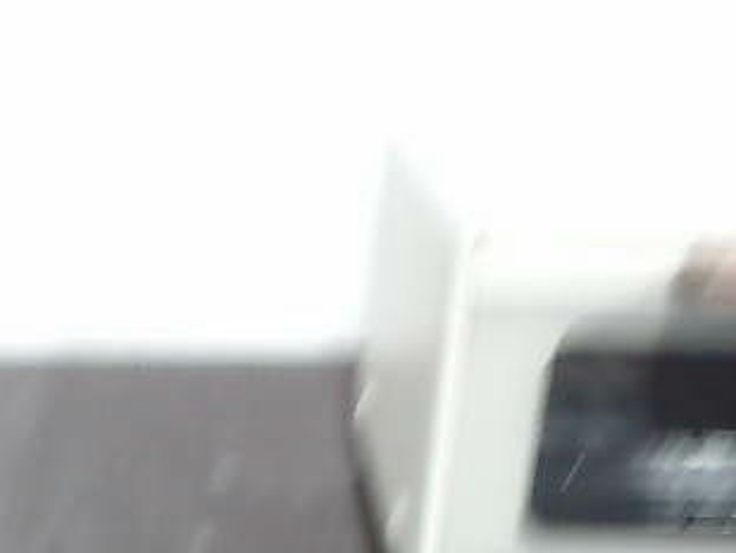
* **the surface at column 67, row 17 depth estimate:** 673 millimetres
* **depth to the surface at column 377, row 394:** 554 millimetres
* **range to the surface at column 484, row 246:** 399 millimetres
* **measured depth of the surface at column 263, row 344:** 760 millimetres
* **deeper object, the surface at column 553, row 299 vs the surface at column 248, row 129:** the surface at column 248, row 129
* **the surface at column 365, row 282 range from camera:** 759 millimetres
